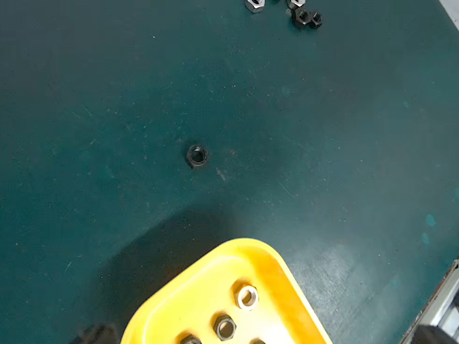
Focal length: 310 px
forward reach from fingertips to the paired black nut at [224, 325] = 162 mm
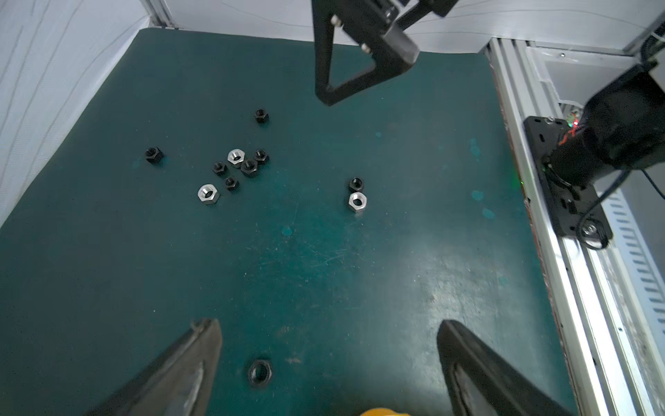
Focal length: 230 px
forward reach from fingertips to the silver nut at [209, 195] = 232 mm
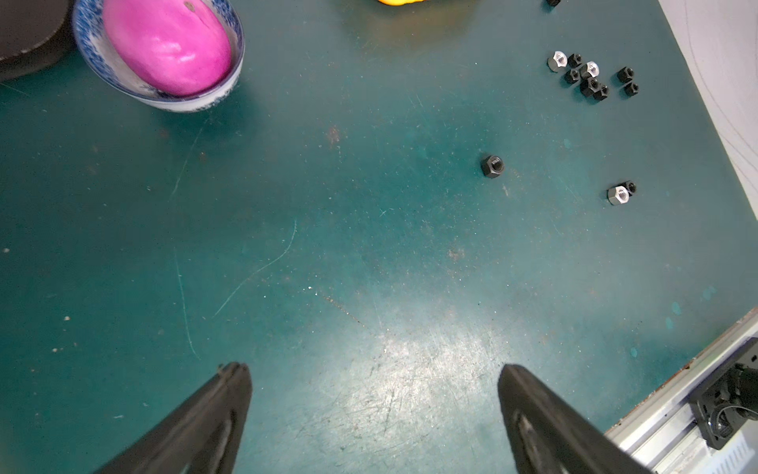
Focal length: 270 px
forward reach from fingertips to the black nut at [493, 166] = 269 mm
